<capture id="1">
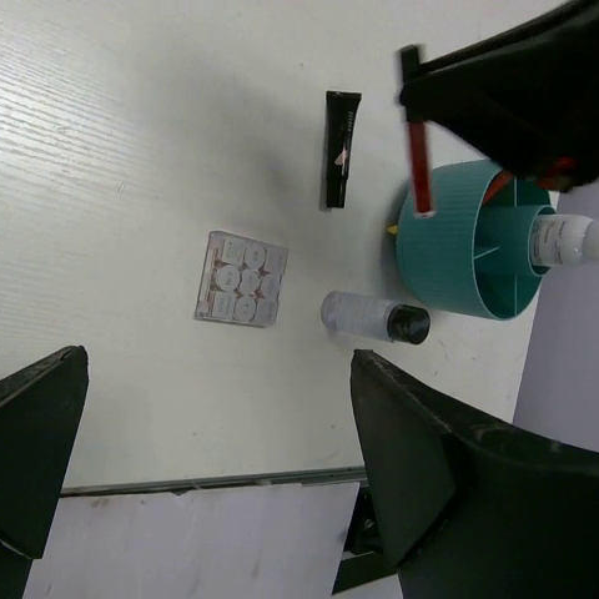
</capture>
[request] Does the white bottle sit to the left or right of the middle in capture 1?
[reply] right
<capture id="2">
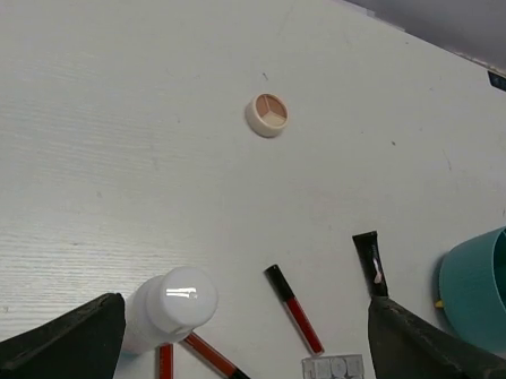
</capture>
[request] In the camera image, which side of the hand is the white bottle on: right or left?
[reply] left
